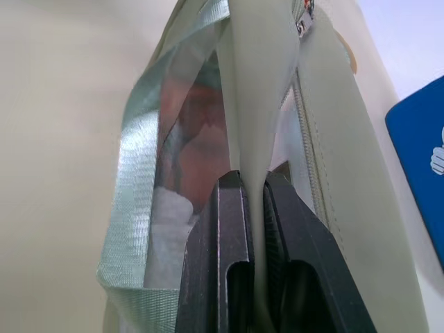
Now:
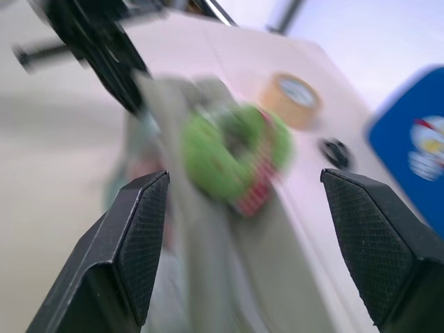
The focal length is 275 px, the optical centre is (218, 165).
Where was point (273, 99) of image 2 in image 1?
hidden
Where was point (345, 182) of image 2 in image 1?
on the gripper
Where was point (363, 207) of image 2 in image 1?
on the gripper
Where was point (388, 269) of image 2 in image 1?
on the gripper
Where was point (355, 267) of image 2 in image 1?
on the gripper
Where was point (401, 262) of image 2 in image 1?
on the gripper
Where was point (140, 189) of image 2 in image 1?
on the gripper
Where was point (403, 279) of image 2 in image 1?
on the gripper
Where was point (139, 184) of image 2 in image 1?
on the gripper
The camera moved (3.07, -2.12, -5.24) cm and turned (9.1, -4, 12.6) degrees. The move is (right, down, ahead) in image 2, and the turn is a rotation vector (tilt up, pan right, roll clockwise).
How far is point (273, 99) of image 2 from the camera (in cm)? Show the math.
Match in image 1: hidden, so can't triangulate
Estimated depth ~ 46.1 cm
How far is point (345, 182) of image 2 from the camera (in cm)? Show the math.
Match in image 1: it moves with the camera, so can't triangulate
Estimated depth ~ 8.7 cm
